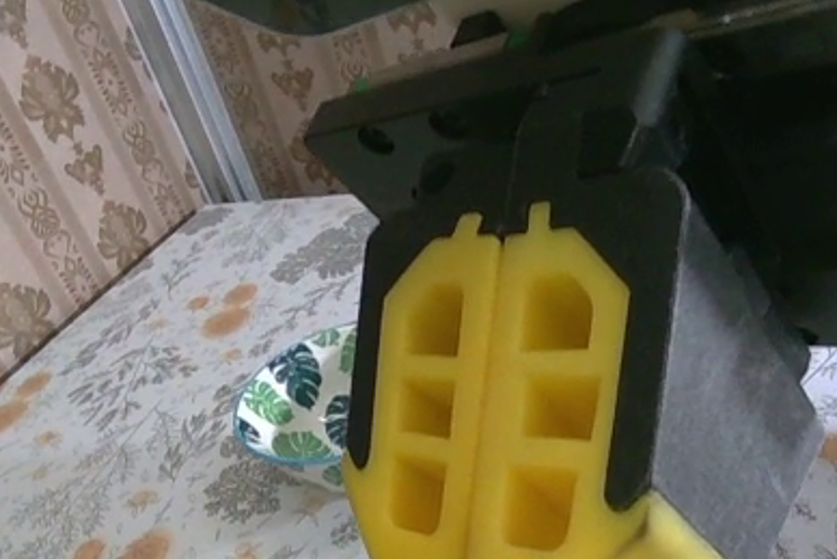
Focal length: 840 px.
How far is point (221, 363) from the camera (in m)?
0.610
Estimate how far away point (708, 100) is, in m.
0.108
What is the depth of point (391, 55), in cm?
75.7
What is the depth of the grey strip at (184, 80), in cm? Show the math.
Physical size: about 5.2 cm
Edges: (163, 90), (211, 69)
Apparent size = sqrt((211 - 163)^2 + (90 - 69)^2) = 52 px
Depth = focal length * physical size / apparent size = 840 * 5.2 / 52 = 84.0 cm
